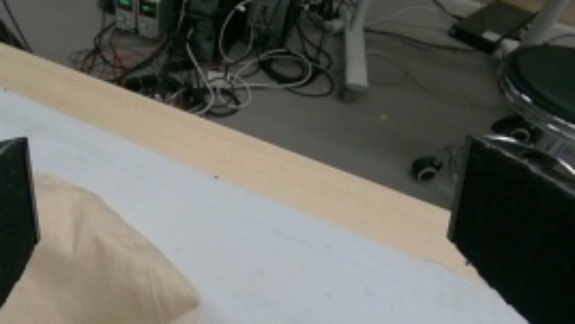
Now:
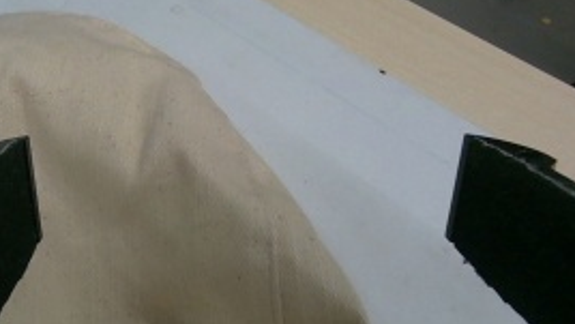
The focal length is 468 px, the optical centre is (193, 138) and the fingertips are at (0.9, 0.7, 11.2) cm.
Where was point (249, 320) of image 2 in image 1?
[145, 317]
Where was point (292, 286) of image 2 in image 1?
[162, 291]
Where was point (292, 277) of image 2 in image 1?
[161, 286]
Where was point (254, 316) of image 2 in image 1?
[146, 314]
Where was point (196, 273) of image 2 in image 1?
[112, 301]
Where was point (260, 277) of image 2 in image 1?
[146, 291]
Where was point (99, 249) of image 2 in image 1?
[55, 303]
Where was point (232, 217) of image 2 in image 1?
[126, 263]
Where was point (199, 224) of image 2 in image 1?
[110, 272]
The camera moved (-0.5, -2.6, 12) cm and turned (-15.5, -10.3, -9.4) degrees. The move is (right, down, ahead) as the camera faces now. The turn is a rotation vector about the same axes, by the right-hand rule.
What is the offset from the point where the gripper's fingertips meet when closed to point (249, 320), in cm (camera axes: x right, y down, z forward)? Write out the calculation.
Same point in image 1: (145, 317)
Lens distortion: small
Without the rotation = (145, 317) rotated by (15.5, 10.3, 9.4) degrees = (213, 179)
Parallax in y = 179 - 320 = -141 px
Pixels from centre = 179 - 138 = 41 px
Depth = (focal length * move down - pixels from centre * move ahead) / parallax = (468 * (-2.6) - 41 * 12) / (-141) = (-1216.8 - 492) / (-141) = -1708.8 / (-141) = 12.1 cm
Right of the camera = (x - centre x) * depth / focal length = (249 - 193) * 12.1 / 468 = 1.4 cm
Down from the camera = (y - centre y) * depth / focal length = (320 - 138) * 12.1 / 468 = 4.7 cm
From the fingertips = (right, down, depth) - fingertips = (1.4, 4.7, 12.1) - (0.9, 0.7, 11.2) = (0.5, 4.0, 0.9) cm
Is that point where the fingertips would close? no
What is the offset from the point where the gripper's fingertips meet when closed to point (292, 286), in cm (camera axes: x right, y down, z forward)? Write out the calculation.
Same point in image 1: (162, 291)
Lens distortion: small
Without the rotation = (162, 291) rotated by (15.5, 10.3, 9.4) degrees = (233, 160)
Parallax in y = 160 - 286 = -126 px
Pixels from centre = 160 - 138 = 22 px
Depth = (focal length * move down - pixels from centre * move ahead) / parallax = (468 * (-2.6) - 22 * 12) / (-126) = (-1216.8 - 264) / (-126) = -1480.8 / (-126) = 11.8 cm
Right of the camera = (x - centre x) * depth / focal length = (292 - 193) * 11.8 / 468 = 2.5 cm
Down from the camera = (y - centre y) * depth / focal length = (286 - 138) * 11.8 / 468 = 3.7 cm
From the fingertips = (right, down, depth) - fingertips = (2.5, 3.7, 11.8) - (0.9, 0.7, 11.2) = (1.6, 3.0, 0.6) cm
Is that point where the fingertips would close? no
